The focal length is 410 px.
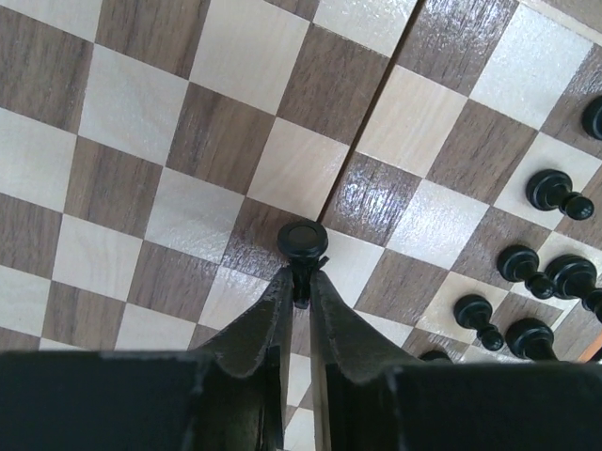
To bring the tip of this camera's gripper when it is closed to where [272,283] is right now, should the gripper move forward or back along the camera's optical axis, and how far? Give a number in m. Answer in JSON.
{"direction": "back", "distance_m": 0.023}

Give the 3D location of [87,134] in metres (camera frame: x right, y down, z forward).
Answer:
(-0.072, -0.031, 0.137)

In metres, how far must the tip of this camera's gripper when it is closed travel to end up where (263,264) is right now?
0.018

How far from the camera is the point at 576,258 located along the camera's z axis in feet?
0.525

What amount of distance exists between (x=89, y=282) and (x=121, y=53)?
88mm

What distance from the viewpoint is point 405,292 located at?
16.8 centimetres

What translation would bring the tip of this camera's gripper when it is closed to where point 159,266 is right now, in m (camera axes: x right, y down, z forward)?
(-0.055, -0.003, 0.010)

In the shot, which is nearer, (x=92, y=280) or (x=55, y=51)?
(x=55, y=51)

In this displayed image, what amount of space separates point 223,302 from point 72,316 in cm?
6.3

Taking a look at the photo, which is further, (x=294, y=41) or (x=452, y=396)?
(x=294, y=41)

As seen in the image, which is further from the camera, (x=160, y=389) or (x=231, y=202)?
(x=231, y=202)

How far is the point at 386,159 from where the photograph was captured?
144 millimetres

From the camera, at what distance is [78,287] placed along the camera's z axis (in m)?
0.162

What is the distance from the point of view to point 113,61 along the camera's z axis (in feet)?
0.419

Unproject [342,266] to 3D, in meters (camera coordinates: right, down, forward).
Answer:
(0.017, 0.016, 0.162)

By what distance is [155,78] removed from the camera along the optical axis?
0.427 ft

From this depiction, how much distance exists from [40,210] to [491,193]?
16.6cm

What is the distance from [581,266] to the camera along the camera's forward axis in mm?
158

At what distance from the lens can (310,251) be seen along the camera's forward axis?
0.138 meters

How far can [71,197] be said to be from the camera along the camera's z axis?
0.146 meters

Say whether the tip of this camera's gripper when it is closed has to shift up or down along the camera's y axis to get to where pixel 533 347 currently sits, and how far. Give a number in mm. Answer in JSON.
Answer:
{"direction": "down", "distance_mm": 33}

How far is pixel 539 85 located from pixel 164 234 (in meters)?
0.142

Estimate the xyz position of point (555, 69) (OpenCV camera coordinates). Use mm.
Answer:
(85, -52, 133)

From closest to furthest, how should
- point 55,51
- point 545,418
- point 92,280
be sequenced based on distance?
1. point 545,418
2. point 55,51
3. point 92,280

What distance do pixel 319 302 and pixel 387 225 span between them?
0.190 ft

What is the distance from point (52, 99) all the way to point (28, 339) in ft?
0.342

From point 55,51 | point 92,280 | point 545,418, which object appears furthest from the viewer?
point 92,280
